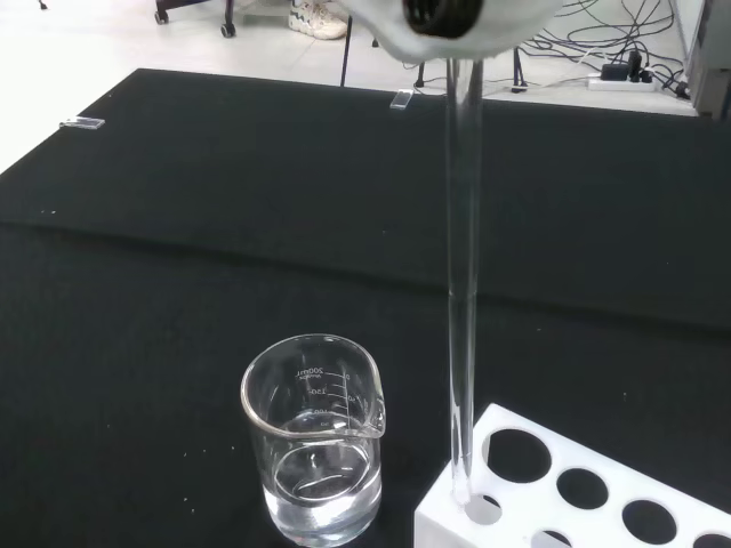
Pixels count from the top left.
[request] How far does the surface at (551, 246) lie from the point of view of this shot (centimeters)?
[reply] I'd estimate 57.7 centimeters.
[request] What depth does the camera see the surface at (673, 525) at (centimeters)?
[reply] Looks like 28.8 centimeters.
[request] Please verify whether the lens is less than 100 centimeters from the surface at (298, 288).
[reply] Yes
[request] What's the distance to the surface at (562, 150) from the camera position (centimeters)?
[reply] Somewhere near 69.6 centimeters.
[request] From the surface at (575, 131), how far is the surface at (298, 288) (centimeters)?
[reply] Close to 35.8 centimeters.
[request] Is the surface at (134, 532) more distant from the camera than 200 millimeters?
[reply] Yes
